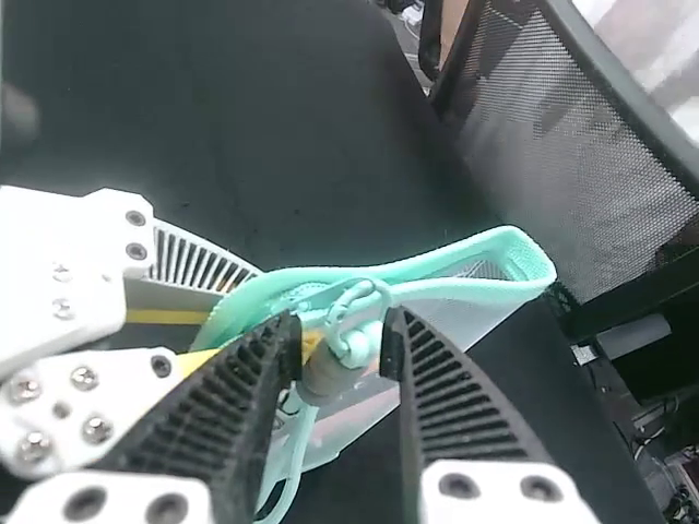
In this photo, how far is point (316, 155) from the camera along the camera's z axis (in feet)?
1.557

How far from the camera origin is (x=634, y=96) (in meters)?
0.461

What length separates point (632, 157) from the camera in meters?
0.472

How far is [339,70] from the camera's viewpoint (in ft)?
1.850

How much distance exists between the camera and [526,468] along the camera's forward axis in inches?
3.10

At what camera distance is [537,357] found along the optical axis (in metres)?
0.454

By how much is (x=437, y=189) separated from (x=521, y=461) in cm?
45.8

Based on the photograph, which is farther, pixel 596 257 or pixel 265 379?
pixel 596 257

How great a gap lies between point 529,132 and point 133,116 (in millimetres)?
420

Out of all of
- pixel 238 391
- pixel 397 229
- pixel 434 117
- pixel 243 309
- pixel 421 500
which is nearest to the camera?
pixel 421 500

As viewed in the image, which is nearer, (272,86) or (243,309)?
(243,309)

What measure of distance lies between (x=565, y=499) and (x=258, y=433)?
54mm

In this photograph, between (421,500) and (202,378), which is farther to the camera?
(202,378)

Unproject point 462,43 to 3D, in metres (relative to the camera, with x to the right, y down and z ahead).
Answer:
(0.150, -0.269, 0.628)

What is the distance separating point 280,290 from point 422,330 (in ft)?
0.168

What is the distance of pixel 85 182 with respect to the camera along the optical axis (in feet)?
1.162

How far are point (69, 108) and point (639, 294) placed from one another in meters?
0.536

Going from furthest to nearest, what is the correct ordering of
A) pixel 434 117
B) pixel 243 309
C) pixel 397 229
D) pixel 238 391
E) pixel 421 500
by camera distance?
1. pixel 434 117
2. pixel 397 229
3. pixel 243 309
4. pixel 238 391
5. pixel 421 500

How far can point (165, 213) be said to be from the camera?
1.216 feet

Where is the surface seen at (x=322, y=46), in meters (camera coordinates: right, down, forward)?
(-0.025, -0.243, 0.575)

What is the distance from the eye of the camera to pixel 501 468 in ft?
0.260

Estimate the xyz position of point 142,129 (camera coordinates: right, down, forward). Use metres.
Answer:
(-0.163, -0.102, 0.402)

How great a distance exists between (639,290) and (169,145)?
18.11 inches
